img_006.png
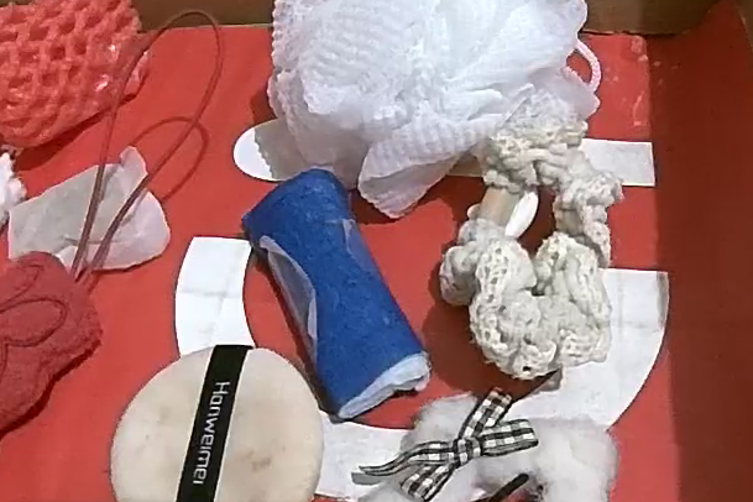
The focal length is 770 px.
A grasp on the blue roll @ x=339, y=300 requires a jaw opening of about 2.6 cm.
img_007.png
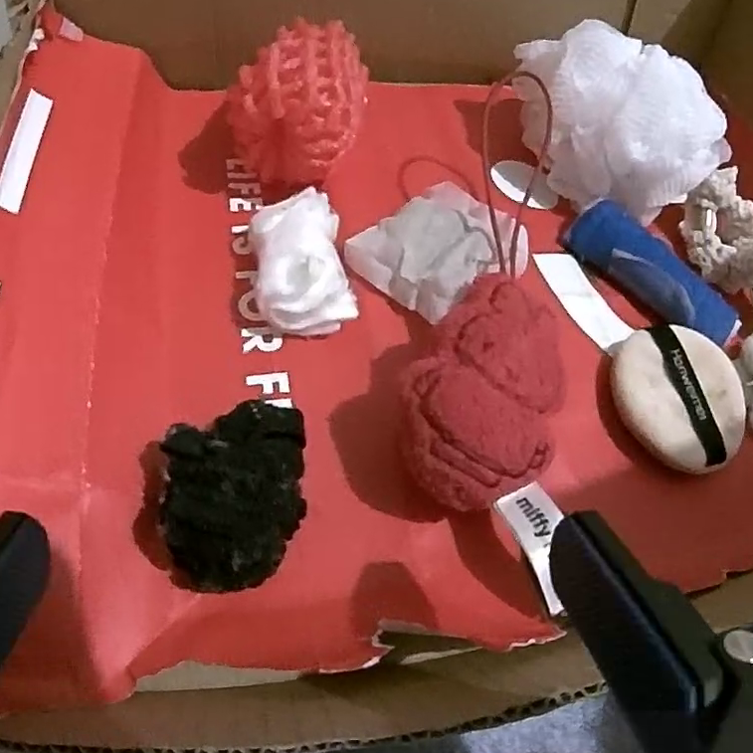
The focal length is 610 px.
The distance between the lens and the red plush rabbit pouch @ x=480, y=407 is 14.2 cm.
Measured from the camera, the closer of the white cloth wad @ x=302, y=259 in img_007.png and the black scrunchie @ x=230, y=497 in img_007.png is the black scrunchie.
